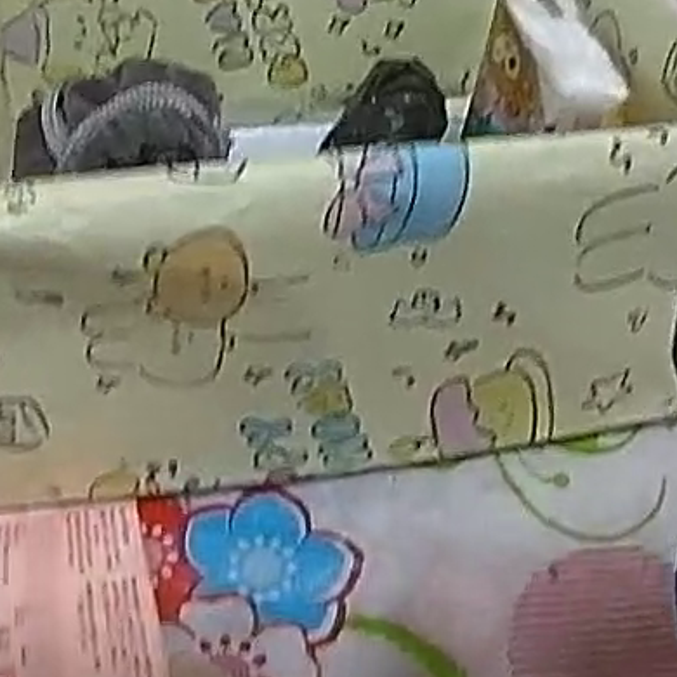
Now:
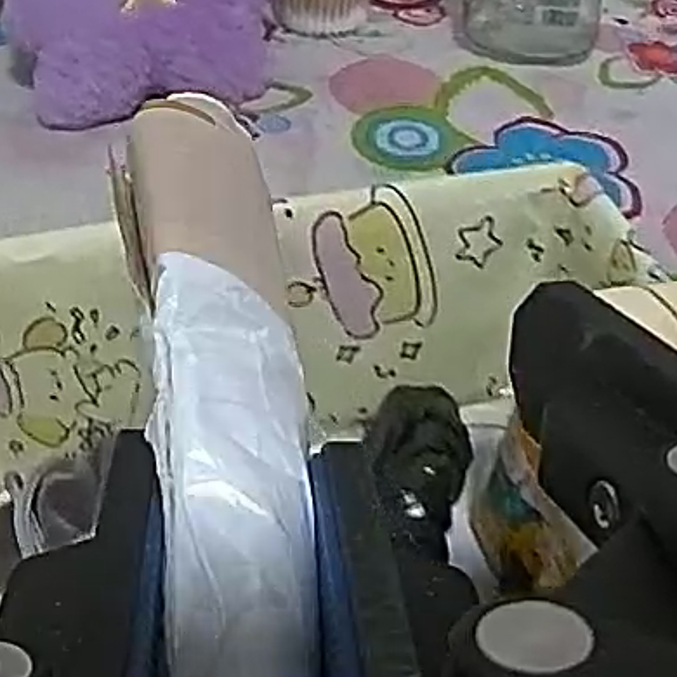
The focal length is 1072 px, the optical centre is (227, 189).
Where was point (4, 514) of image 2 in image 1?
[32, 115]
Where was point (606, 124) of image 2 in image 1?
out of view
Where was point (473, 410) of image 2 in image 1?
[448, 94]
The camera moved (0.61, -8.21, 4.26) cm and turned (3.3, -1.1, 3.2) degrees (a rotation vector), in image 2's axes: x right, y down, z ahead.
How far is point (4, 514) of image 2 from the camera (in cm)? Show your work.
In image 1: (32, 115)
Lens distortion: too large to triangulate
Estimated depth ≈ 25.5 cm
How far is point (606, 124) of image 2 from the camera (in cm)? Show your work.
In image 1: out of view, so can't triangulate
Estimated depth ≈ 49.3 cm
